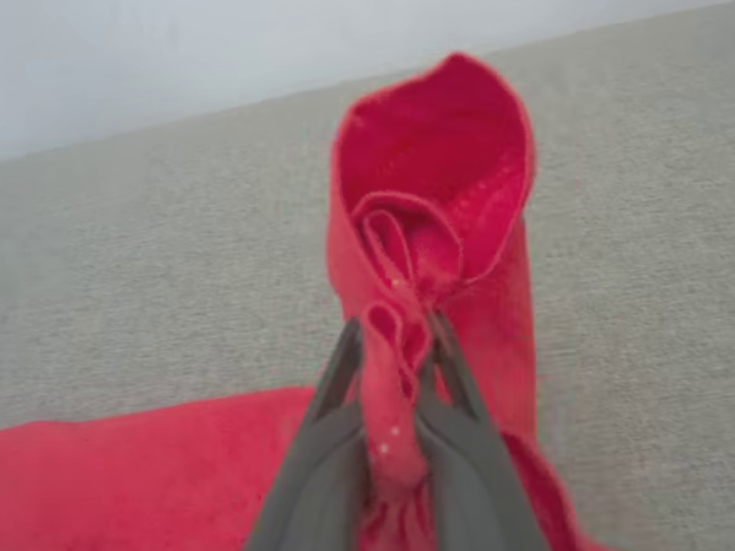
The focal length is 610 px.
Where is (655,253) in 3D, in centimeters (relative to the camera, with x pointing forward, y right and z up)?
(22.6, 11.4, 0.9)

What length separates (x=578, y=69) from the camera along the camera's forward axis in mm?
338

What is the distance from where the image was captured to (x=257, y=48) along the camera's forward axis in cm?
53.8

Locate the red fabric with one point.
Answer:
(431, 195)

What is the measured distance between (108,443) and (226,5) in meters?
0.405

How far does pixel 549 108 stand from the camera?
0.312 meters

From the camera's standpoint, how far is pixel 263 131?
372 mm

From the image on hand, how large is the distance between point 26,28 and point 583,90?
1.537 feet

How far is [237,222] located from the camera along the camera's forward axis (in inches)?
11.97

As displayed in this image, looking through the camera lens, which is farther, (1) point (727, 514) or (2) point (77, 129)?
(2) point (77, 129)

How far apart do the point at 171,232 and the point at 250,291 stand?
0.072 meters

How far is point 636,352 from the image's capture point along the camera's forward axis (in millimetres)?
199

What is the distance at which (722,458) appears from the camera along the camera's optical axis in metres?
0.170

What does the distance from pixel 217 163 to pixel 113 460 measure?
19.0cm

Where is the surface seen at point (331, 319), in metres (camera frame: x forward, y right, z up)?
(0.244, -0.014, -0.018)

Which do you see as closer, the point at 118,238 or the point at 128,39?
the point at 118,238

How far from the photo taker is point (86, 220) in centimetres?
34.3

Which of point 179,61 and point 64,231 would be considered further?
point 179,61
